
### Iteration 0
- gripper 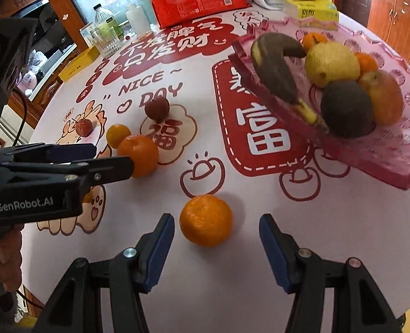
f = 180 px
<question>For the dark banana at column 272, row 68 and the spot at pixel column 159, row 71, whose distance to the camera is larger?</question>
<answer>The spot at pixel column 159, row 71</answer>

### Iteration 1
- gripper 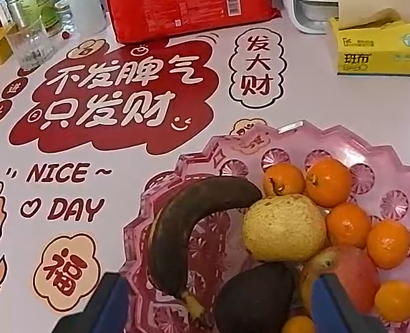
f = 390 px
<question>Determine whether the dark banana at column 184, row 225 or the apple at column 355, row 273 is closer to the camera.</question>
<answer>The apple</answer>
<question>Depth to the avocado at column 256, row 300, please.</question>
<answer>10.6 in</answer>
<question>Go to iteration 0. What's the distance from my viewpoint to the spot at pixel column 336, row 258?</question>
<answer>4.2 in</answer>
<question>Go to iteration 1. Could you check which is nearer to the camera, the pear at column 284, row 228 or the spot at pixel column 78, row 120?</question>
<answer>The pear at column 284, row 228</answer>
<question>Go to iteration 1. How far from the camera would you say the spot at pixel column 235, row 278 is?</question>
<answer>11.5 in</answer>
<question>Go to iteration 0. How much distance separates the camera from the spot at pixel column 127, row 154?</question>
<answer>6.4 in</answer>
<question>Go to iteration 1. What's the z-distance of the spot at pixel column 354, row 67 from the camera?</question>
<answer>19.7 in</answer>
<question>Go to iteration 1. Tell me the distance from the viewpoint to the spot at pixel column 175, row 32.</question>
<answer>25.4 in</answer>
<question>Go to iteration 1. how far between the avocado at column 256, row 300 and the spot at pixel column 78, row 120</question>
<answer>15.2 in</answer>
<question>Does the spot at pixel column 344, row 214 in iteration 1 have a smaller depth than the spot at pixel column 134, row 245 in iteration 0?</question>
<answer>No</answer>
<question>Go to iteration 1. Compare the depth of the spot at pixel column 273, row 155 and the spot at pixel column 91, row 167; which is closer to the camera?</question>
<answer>The spot at pixel column 273, row 155</answer>
